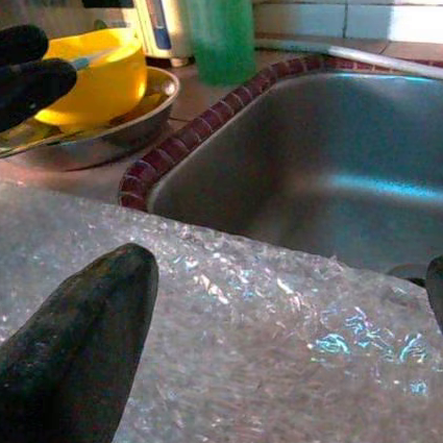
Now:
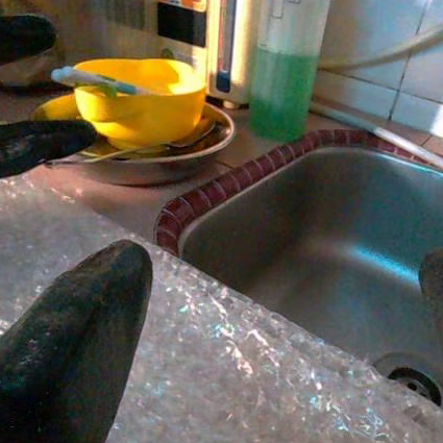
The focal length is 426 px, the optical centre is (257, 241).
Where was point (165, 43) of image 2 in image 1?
[94, 14]
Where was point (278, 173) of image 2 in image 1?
[238, 116]
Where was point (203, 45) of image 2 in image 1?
[132, 5]
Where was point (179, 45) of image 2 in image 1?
[108, 12]
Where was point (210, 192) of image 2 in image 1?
[170, 149]
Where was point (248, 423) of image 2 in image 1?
[223, 340]
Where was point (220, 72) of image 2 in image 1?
[156, 29]
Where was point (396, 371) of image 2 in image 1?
hidden
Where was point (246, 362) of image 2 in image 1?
[215, 287]
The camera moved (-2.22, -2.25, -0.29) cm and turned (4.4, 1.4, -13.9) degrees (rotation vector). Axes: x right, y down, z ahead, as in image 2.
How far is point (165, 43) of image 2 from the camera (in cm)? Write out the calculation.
Same point in image 1: (94, 14)
Lens distortion: small
Corrected for the turn = (94, 14) rotated by (-4.4, -1.4, 13.9) degrees = (143, 20)
Disparity in y = 20 - 43 = -23 px
Pixels from centre = 20 - 241 = -221 px
Depth = (focal length × move down - pixels from centre × move ahead) / disparity = (426 × (-2.25) - (-221) × (-0.29)) / (-23) = (-958.5 - 64.09) / (-23) = -1022.59 / (-23) = 44.5 cm
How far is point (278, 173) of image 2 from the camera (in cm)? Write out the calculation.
Same point in image 1: (238, 116)
Lens distortion: small
Corrected for the turn = (238, 116) rotated by (-4.4, -1.4, 13.9) degrees = (254, 148)
Disparity in y = 148 - 173 = -25 px
Pixels from centre = 148 - 241 = -93 px
Depth = (focal length × move down - pixels from centre × move ahead) / disparity = (426 × (-2.25) - (-93) × (-0.29)) / (-25) = (-958.5 - 26.97) / (-25) = -985.47 / (-25) = 39.4 cm
